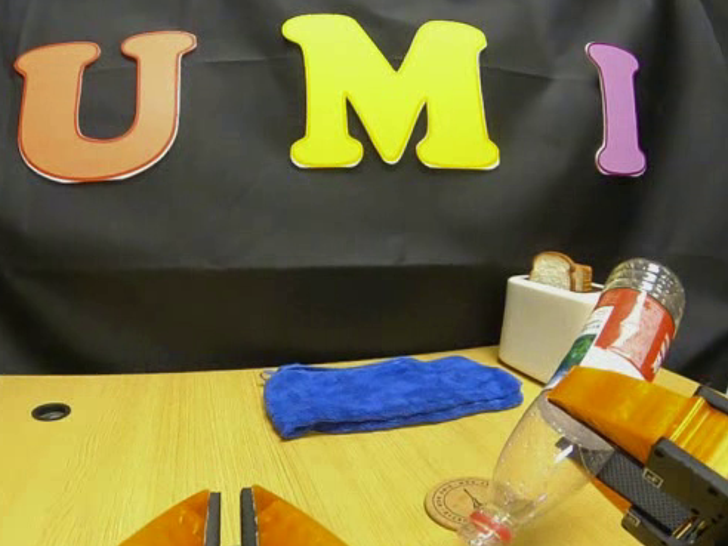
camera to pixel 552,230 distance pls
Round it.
Around 80cm.
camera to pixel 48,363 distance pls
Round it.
Around 62cm.
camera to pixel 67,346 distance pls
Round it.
Around 62cm.
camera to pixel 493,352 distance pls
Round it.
Around 82cm.
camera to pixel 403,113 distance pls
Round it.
Around 71cm.
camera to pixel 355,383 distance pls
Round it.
Around 60cm.
